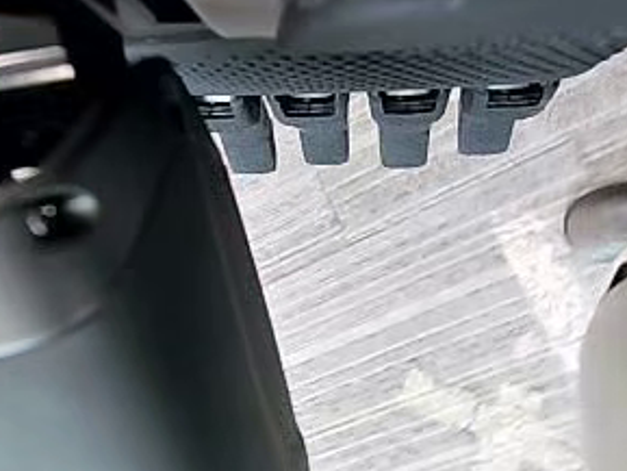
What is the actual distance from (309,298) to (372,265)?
0.081m

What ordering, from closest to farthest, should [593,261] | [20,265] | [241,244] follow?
[20,265], [241,244], [593,261]

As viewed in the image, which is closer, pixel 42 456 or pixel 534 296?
pixel 42 456

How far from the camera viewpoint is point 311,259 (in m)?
0.697

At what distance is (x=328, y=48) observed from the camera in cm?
7.4

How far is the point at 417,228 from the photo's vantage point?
649 millimetres

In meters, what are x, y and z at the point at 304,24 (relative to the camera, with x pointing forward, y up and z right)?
(0.068, 0.022, -0.001)

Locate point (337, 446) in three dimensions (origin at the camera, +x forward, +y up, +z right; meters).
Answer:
(0.717, -0.233, 0.026)

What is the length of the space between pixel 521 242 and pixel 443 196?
0.286 ft

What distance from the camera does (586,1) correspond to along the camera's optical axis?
0.201 ft

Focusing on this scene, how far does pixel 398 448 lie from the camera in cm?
69.0

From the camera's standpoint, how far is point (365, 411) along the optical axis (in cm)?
69.8

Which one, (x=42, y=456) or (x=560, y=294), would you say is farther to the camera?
(x=560, y=294)

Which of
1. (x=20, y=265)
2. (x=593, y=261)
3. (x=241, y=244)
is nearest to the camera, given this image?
(x=20, y=265)

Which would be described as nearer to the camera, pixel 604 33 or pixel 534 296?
pixel 604 33

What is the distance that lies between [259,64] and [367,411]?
65.0 cm

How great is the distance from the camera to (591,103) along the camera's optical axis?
1.884 ft

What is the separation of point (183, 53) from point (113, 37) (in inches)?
0.58

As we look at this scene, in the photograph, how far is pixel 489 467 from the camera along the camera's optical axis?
655mm

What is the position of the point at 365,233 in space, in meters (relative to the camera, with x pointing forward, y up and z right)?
(0.671, 0.001, 0.054)

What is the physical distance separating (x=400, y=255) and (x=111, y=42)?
60.6cm

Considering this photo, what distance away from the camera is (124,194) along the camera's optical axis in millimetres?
61

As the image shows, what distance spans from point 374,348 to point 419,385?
61 millimetres
